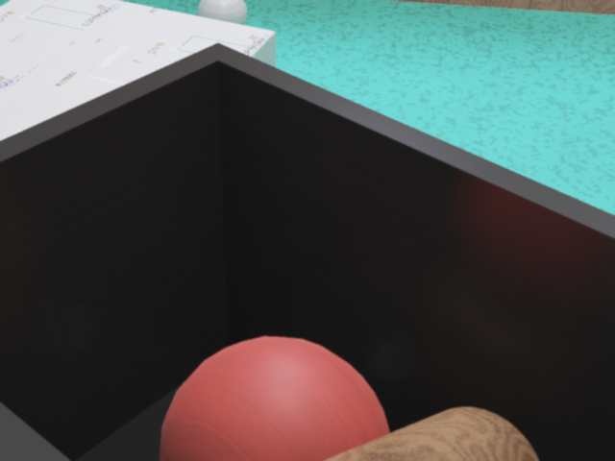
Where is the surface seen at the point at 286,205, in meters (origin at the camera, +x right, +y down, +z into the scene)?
(-0.009, -0.011, 0.429)

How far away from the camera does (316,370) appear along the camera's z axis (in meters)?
0.320

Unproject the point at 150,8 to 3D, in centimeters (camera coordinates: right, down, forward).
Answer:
(-11.4, -16.2, 72.2)

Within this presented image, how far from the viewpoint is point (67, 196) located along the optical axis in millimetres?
382

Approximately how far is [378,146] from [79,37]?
36.9 cm

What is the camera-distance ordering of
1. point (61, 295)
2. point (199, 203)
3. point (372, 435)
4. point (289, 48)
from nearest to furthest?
point (372, 435), point (61, 295), point (199, 203), point (289, 48)

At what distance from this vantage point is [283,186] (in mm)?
425

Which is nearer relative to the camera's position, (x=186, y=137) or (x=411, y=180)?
(x=411, y=180)

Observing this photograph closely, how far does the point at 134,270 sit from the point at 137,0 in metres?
0.499

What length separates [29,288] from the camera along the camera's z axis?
38.7 cm

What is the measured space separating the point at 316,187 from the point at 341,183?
0.050 ft

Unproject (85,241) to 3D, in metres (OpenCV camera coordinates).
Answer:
(-0.090, 0.004, 0.400)

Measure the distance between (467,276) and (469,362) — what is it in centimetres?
4.1

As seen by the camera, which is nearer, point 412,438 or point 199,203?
point 412,438

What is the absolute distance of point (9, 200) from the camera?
361mm

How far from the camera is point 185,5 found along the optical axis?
2.845 ft

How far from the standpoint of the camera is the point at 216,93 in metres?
0.425

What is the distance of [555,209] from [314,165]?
0.358 feet

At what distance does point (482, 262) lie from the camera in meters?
0.367

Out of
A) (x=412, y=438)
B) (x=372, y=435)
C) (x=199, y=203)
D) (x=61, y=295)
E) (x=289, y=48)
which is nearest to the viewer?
(x=412, y=438)

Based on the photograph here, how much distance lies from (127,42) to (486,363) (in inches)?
15.35

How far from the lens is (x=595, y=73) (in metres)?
0.783
